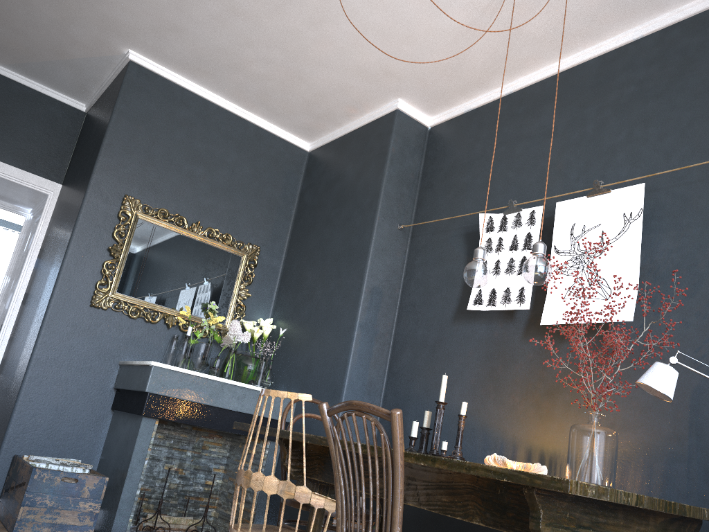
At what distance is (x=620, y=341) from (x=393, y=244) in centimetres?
183

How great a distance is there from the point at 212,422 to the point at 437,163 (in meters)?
2.20

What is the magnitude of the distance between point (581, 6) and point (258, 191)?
258 centimetres

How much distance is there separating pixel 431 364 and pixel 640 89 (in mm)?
1811

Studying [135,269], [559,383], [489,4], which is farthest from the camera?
[135,269]

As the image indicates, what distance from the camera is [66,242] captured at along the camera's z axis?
392cm

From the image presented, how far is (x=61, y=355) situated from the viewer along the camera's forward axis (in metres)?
3.74

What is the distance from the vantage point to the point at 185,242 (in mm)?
4277

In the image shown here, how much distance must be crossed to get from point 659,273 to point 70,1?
368 centimetres

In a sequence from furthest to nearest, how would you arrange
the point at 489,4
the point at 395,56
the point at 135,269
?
the point at 135,269 → the point at 395,56 → the point at 489,4

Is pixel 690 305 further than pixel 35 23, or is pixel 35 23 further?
pixel 35 23

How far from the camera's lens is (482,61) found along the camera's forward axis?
3.60 meters

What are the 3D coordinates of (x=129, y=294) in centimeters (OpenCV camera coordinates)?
(-147, 12, 400)

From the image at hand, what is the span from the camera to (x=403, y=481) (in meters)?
1.45

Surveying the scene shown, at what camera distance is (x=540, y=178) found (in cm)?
335

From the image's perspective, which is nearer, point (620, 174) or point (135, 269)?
point (620, 174)

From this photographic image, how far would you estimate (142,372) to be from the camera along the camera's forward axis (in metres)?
3.55

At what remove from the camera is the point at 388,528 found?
4.80ft

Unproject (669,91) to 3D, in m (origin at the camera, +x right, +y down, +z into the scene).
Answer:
(1.48, -0.86, 2.89)

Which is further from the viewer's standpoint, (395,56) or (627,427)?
(395,56)

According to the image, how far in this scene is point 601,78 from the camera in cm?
324

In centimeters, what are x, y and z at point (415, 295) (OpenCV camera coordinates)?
(39, 12, 387)

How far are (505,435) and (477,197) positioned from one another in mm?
1437
